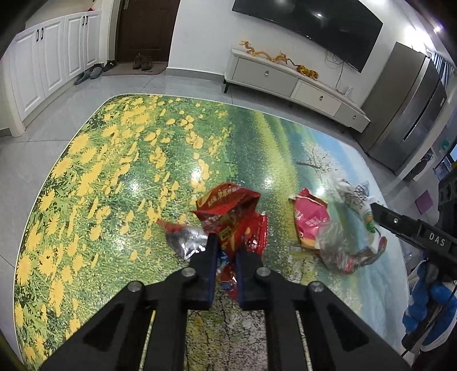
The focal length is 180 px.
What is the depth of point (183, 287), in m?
0.068
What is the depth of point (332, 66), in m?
1.299
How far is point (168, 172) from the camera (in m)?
0.177
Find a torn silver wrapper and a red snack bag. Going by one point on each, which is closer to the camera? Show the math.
Torn silver wrapper: at (186, 243), depth ≈ 12.7 cm
Red snack bag: at (231, 211), depth ≈ 10.6 cm
Comparison: 10.6 < 12.7
Answer: red snack bag
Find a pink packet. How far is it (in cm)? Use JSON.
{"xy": [310, 219], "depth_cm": 16.8}
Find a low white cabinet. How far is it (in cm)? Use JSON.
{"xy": [286, 82], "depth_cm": 132.8}
